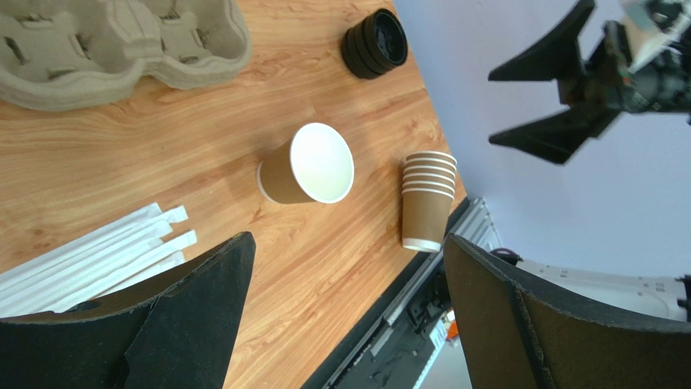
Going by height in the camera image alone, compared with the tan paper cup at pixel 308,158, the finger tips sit lower.
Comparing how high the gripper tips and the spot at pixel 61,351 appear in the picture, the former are higher.
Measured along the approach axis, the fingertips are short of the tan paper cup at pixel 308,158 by 233 millimetres.
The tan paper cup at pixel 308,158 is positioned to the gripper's left.
